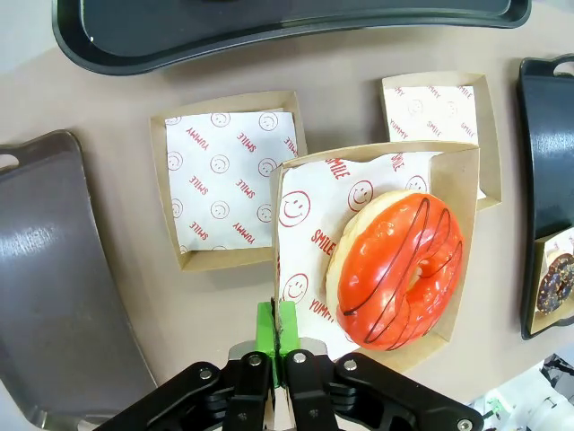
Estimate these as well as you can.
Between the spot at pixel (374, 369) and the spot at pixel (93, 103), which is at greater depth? spot at pixel (93, 103)
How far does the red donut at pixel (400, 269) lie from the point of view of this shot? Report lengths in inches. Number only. 6.1
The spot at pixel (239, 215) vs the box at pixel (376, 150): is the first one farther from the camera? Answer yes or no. Yes.
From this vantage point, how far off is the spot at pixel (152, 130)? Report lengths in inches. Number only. 11.0
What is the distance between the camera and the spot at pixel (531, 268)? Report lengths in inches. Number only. 13.1
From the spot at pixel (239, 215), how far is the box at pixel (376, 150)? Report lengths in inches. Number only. 7.2
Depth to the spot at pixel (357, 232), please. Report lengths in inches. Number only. 6.1
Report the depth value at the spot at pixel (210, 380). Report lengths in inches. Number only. 3.5
